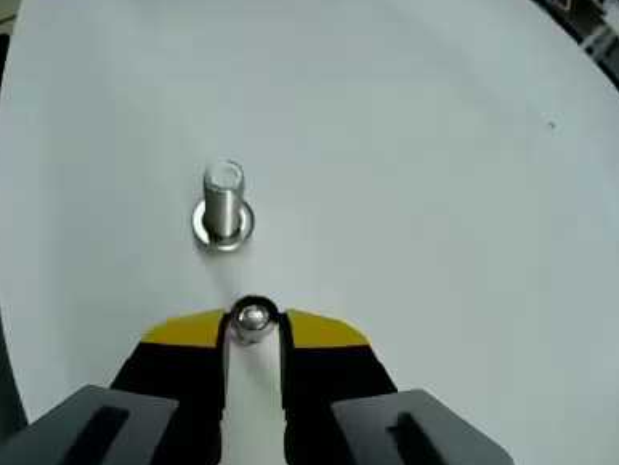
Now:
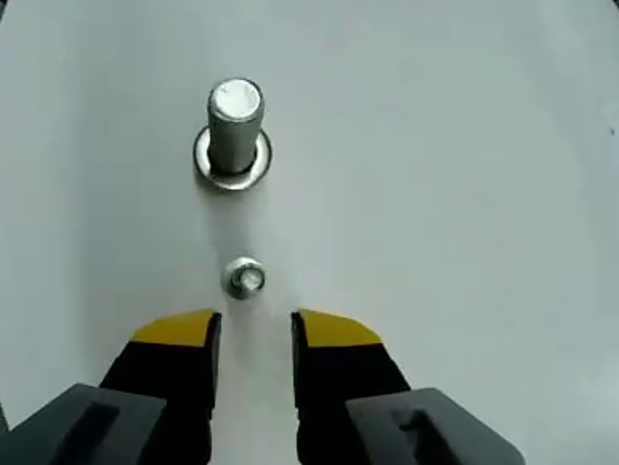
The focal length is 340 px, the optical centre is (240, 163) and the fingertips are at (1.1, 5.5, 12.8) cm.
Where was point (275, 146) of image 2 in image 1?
[255, 214]
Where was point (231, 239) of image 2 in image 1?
[231, 292]
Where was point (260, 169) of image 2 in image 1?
[246, 232]
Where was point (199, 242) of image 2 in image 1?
[205, 297]
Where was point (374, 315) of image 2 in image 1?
[366, 322]
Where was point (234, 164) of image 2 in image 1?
[226, 229]
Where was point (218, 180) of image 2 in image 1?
[214, 243]
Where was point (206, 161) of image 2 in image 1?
[201, 228]
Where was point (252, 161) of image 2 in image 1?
[239, 226]
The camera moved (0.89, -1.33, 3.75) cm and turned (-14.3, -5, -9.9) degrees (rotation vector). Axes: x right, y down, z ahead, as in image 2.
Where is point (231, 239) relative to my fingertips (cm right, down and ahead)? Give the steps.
In image 1: (231, 292)
Lens distortion: too large to triangulate
Estimated depth ≈ 16.5 cm
Right of the camera = (x - centre x) · depth / focal length = (231 - 240) · 16.5 / 340 = -0.4 cm
Down from the camera = (y - centre y) · depth / focal length = (239 - 163) · 16.5 / 340 = 3.7 cm
Offset = (right, down, depth) - fingertips = (-0.4, 3.7, 16.5) - (1.1, 5.5, 12.8) = (-1.5, -1.8, 3.7) cm
Between the fingers? no
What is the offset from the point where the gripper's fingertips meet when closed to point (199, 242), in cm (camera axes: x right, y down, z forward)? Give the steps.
In image 1: (205, 297)
Lens distortion: too large to triangulate
Estimated depth ≈ 16.4 cm
Right of the camera = (x - centre x) · depth / focal length = (199 - 240) · 16.4 / 340 = -2.0 cm
Down from the camera = (y - centre y) · depth / focal length = (242 - 163) · 16.4 / 340 = 3.8 cm
Offset = (right, down, depth) - fingertips = (-2.0, 3.8, 16.4) - (1.1, 5.5, 12.8) = (-3.1, -1.7, 3.6) cm
Between the fingers? no
